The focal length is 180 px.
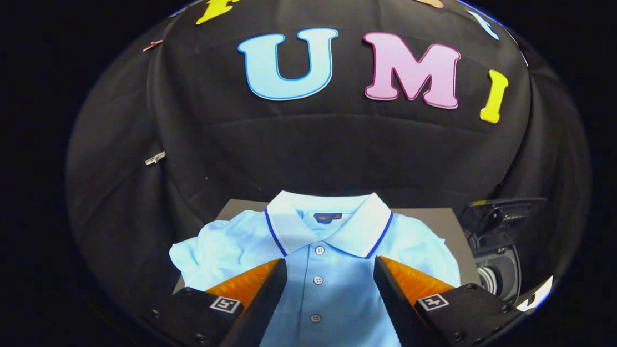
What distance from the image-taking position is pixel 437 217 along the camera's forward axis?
20.6cm

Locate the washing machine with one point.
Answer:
(499, 246)

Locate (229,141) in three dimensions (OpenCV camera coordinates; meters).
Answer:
(-0.321, -0.153, 0.683)

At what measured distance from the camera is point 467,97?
0.434 m

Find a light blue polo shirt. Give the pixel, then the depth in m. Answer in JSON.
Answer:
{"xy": [327, 290], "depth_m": 0.134}

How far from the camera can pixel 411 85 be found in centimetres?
47.3

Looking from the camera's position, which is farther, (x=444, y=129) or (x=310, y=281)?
(x=444, y=129)

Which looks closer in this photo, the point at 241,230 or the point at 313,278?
the point at 313,278

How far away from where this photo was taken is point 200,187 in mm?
853

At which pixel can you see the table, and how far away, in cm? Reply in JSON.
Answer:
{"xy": [449, 223], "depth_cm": 19.1}

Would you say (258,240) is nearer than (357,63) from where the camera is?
Yes

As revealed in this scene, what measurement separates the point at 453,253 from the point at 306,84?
618 mm

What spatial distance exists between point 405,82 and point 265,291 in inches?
26.71

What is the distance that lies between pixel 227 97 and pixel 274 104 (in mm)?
192

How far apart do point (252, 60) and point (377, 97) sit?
1.486 feet

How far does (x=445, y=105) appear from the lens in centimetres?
48.1

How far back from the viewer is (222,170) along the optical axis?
770mm

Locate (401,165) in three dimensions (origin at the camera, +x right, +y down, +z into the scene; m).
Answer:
(0.360, -0.043, 0.644)

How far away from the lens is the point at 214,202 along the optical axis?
904 millimetres

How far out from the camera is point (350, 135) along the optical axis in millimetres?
613
